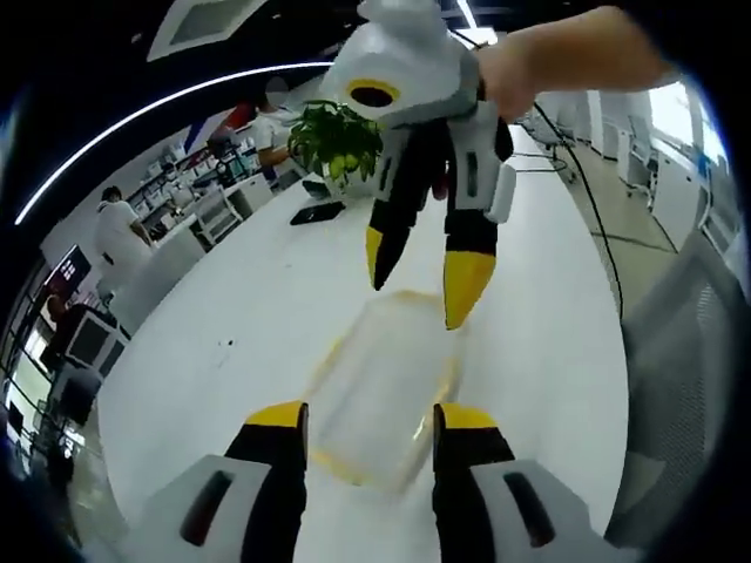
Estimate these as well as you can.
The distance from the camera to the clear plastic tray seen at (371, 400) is 25 centimeters.
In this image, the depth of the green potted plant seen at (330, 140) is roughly 55 centimeters.
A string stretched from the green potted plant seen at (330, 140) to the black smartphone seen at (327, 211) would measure 20 centimeters.
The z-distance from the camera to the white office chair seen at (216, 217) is 253 centimeters.
